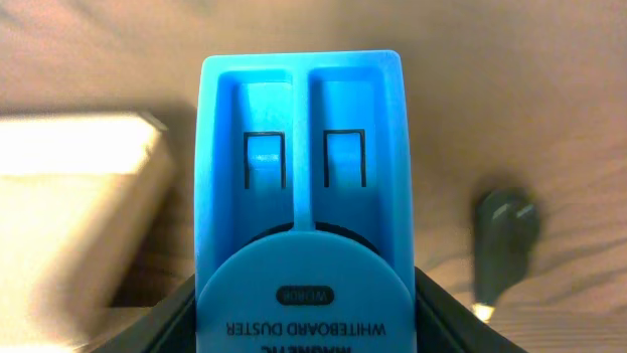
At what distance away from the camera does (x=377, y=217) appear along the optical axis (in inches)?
3.24

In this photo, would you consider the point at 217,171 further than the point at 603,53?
No

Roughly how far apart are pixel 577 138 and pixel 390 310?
265 millimetres

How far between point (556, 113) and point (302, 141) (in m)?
0.26

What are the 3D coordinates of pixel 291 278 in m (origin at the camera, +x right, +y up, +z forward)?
(-0.005, -0.022, 0.072)

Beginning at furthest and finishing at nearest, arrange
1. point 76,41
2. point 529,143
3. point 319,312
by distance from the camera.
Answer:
point 76,41 → point 529,143 → point 319,312

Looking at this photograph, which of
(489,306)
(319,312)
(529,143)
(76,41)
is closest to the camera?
(319,312)

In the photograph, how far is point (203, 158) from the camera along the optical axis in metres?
0.08

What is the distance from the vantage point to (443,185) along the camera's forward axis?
248 mm

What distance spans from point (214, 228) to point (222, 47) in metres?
0.23

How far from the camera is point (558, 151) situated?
0.25 metres

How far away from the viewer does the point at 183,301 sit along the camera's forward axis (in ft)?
0.23

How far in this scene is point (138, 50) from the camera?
0.882 feet

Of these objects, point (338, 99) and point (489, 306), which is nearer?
point (338, 99)

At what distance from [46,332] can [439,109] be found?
28.0cm

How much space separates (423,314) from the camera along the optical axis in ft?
0.23

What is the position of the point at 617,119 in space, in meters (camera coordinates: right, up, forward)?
(0.235, 0.044, 0.252)

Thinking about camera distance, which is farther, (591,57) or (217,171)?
(591,57)

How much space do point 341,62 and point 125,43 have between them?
26.4 cm

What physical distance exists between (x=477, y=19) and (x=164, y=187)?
11.25 inches

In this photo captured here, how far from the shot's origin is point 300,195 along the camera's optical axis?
76mm

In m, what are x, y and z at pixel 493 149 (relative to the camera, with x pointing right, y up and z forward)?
(0.139, 0.021, 0.251)

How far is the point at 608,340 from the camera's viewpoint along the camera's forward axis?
0.23m
